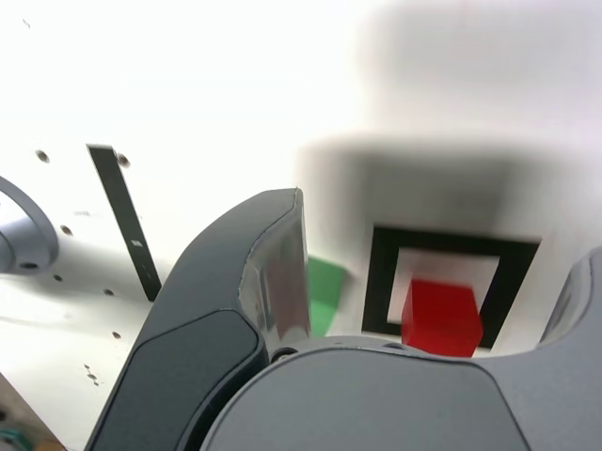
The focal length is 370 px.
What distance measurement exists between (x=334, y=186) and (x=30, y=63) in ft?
0.639

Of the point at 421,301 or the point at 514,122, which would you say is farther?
the point at 421,301

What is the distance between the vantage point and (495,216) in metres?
0.212

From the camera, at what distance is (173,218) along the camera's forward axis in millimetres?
264

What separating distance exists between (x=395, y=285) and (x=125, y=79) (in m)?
0.215

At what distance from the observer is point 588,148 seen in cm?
18.0

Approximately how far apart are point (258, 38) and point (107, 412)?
0.175m

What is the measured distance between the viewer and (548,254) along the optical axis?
0.718ft

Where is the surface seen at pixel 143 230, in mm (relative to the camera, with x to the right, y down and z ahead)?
(-118, 3, 279)

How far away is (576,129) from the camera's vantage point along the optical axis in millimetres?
176

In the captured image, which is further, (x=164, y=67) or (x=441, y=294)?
(x=441, y=294)

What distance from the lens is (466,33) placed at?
0.163 m

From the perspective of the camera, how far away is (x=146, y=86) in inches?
8.25

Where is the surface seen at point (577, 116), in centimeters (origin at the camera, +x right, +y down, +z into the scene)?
(13.3, -5.2, 17.3)

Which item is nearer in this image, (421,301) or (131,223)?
(421,301)

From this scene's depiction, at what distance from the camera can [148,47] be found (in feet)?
0.644

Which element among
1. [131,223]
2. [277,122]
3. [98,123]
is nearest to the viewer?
[277,122]

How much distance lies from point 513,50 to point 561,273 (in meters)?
0.142

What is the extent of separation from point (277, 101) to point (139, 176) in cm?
11.4

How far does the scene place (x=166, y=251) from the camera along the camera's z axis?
0.287 metres

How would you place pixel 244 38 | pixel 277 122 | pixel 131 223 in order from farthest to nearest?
pixel 131 223 → pixel 277 122 → pixel 244 38

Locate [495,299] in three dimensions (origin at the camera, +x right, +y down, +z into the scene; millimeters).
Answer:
(134, 50, 247)

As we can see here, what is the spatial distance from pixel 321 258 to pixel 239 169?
8.3 centimetres
